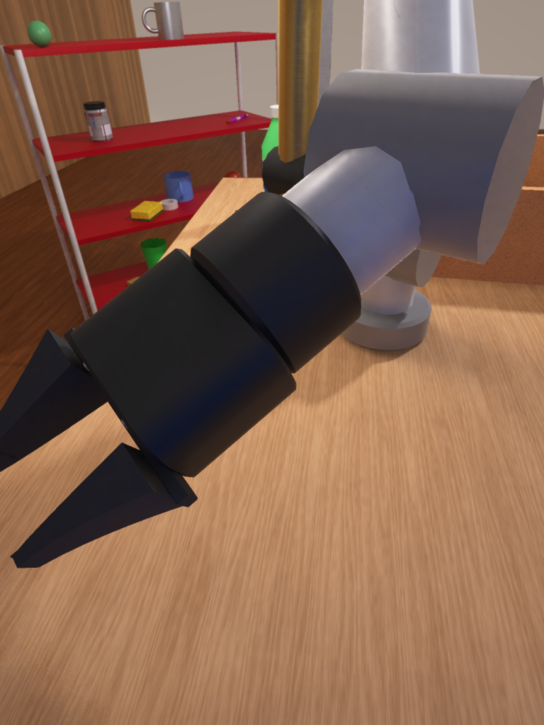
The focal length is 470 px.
straight-line distance the point at (42, 228) to the point at (35, 358) (metres): 2.930
the point at (42, 228) observed depth (metres): 2.754
depth of the point at (35, 358) (metres): 0.213
Distance (the point at (422, 209), the point at (410, 265)) (metres): 0.251
